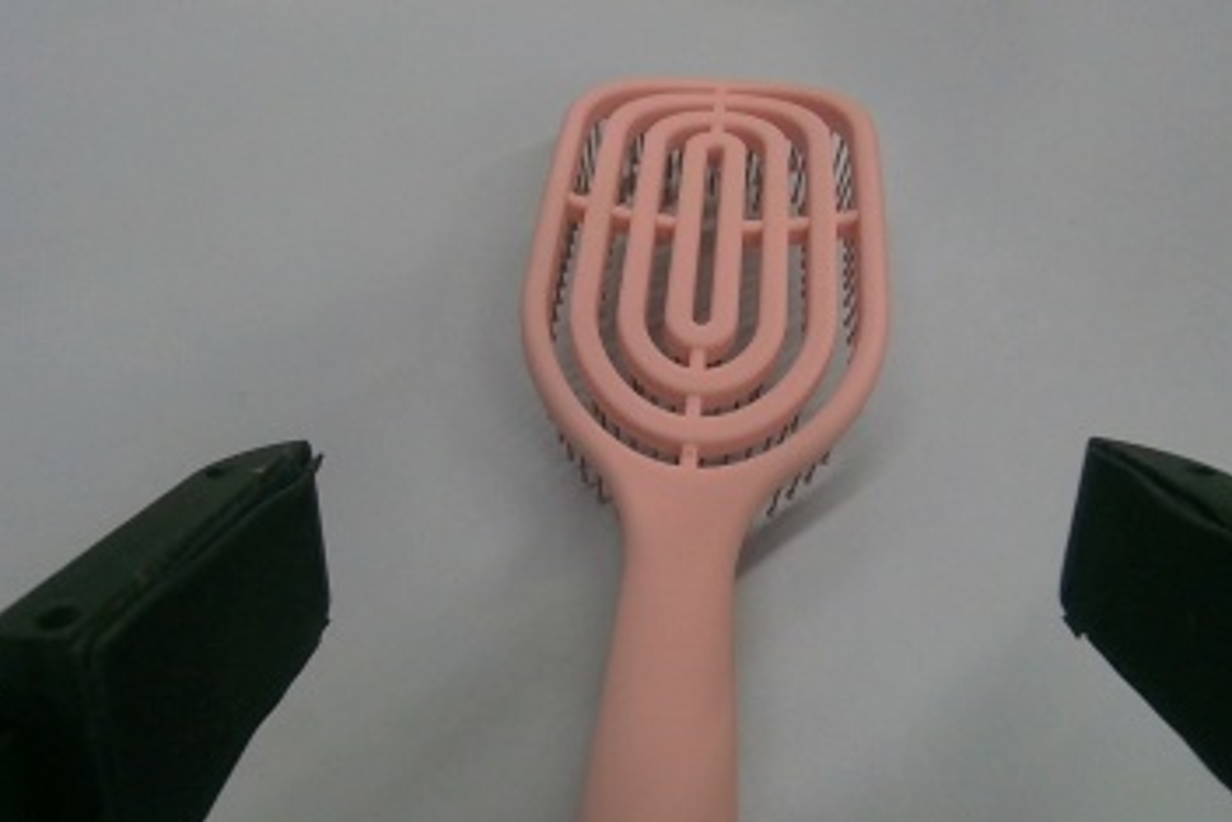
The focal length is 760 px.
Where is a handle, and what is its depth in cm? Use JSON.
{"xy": [659, 771], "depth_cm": 11.5}
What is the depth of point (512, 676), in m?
0.148
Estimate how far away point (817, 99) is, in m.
0.185
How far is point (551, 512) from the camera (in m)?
0.165
